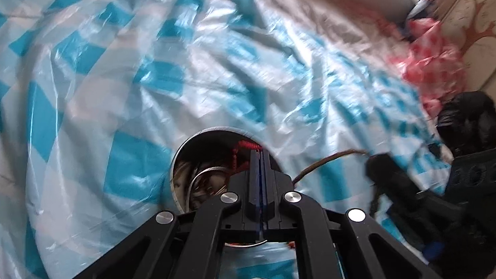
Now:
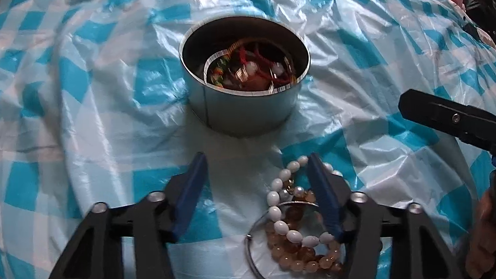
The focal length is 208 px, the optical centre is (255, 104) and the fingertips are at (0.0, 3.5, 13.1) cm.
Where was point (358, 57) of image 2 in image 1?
[327, 189]
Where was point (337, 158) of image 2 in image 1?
out of view
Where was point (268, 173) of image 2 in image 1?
out of view
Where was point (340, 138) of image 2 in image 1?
[289, 266]
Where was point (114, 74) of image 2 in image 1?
[87, 137]
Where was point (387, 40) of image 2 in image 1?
[359, 170]
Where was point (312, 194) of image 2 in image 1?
out of view
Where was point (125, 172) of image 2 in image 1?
[91, 258]
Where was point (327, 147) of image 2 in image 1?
[277, 271]
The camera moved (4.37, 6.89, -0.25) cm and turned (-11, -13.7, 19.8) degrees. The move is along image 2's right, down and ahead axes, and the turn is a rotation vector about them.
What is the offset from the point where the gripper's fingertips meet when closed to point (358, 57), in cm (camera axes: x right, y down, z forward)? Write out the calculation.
Match in image 1: (327, 189)
Lens distortion: too large to triangulate
Depth by eye ≈ 20.4 cm
Right of the camera ≈ 11.3 cm
Down from the camera ≈ -5.2 cm
Offset = (right, down, depth) − fingertips = (11.3, -5.2, 20.4) − (0.0, 3.5, 13.1) = (11.3, -8.7, 7.3) cm
Between the fingers? no
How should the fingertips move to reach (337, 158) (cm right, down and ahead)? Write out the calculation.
Match in image 1: out of view, so can't triangulate
Depth by eye ≈ 15.4 cm
Right of the camera ≈ 6.7 cm
Down from the camera ≈ 4.4 cm
Offset = (right, down, depth) − fingertips = (6.7, 4.4, 15.4) − (0.0, 3.5, 13.1) = (6.7, 0.9, 2.3) cm
Between the fingers? no
